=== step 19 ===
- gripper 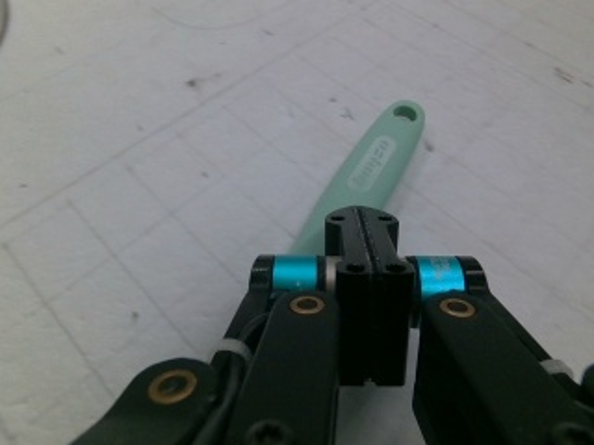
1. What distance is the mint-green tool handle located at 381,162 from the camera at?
The mint-green tool handle located at 381,162 sits about 12.7 centimeters away.
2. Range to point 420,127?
Point 420,127 sits about 13.6 centimeters away.
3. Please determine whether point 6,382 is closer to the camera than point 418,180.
Yes
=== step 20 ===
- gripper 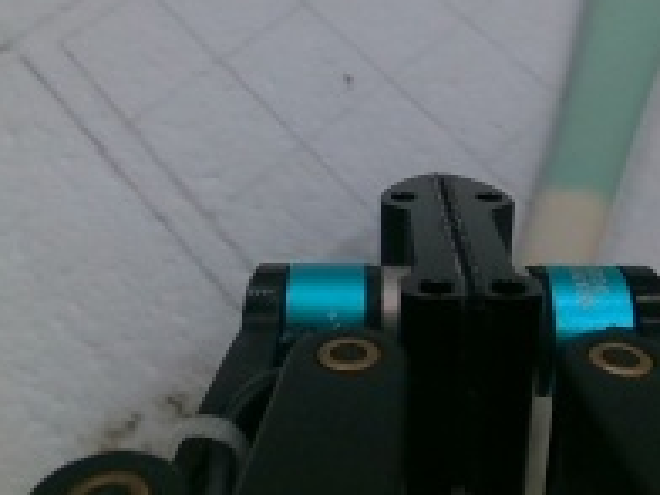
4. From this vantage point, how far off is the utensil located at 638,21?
13.0 centimeters from the camera.
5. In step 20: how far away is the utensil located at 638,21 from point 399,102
roughly 4.8 centimeters
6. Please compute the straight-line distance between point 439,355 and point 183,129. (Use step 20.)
I'd say 7.2 centimeters.
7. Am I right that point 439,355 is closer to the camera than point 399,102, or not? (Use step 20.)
Yes
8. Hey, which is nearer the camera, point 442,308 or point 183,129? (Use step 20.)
The closer one is point 442,308.
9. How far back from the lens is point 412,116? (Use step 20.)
I'd say 12.6 centimeters.
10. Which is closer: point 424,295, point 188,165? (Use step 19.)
Point 424,295 is nearer the lens.
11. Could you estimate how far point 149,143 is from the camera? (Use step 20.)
The depth is 12.7 centimeters.
